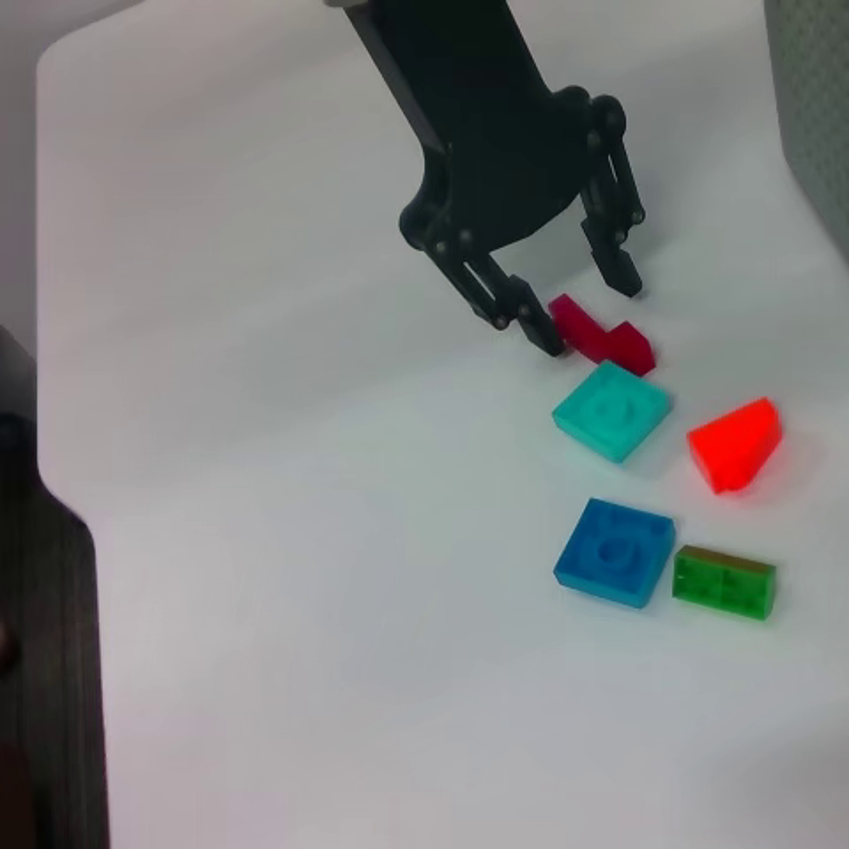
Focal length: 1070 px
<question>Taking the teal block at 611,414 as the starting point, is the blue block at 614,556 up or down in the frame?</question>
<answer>Down</answer>
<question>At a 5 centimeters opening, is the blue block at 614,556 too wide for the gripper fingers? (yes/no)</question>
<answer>No</answer>
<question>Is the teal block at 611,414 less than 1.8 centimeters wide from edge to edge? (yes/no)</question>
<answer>No</answer>
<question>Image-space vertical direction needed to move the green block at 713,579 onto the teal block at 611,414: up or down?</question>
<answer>Up</answer>
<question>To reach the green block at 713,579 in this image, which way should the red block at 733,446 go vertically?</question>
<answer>Down</answer>
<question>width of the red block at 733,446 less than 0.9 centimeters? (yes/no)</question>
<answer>No</answer>
